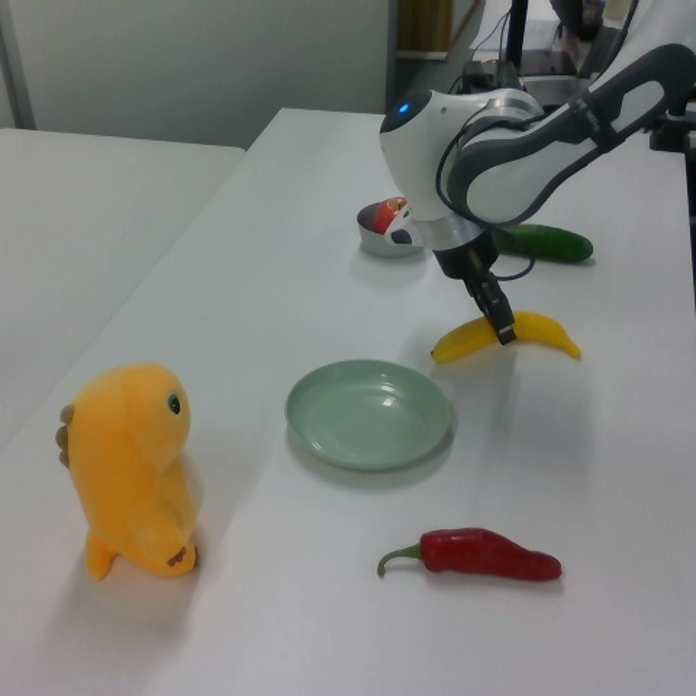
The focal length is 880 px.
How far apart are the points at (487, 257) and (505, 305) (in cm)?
6.3
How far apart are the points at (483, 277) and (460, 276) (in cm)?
2.8
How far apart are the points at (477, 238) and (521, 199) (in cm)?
17.3
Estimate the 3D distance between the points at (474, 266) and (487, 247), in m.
0.028
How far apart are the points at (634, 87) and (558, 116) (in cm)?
7.1
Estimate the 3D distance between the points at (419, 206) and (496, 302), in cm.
15.7
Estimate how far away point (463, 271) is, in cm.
110.5
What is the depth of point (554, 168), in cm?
89.7
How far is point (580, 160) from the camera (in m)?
0.890
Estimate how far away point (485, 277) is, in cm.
110.8
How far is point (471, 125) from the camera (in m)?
0.974
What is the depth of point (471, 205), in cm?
93.4
